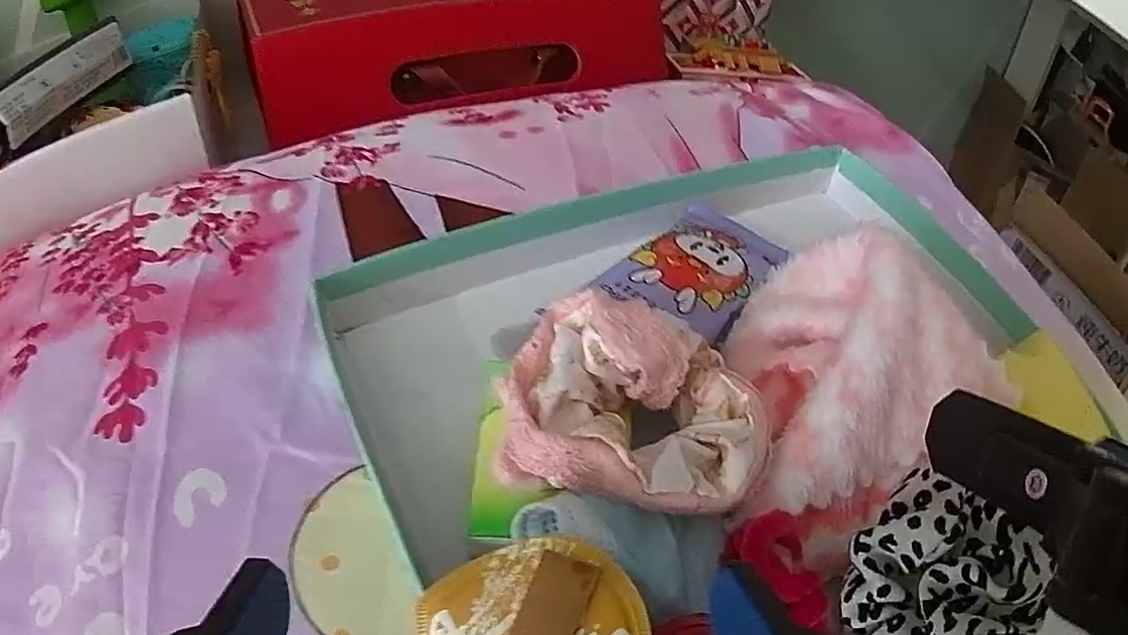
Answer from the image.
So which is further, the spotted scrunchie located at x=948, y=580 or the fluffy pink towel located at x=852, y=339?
The fluffy pink towel

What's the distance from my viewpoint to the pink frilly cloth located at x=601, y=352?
~16.4 cm

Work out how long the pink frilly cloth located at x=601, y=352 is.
~7.6 cm

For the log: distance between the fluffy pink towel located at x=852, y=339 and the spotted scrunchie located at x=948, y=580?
~7.5 cm

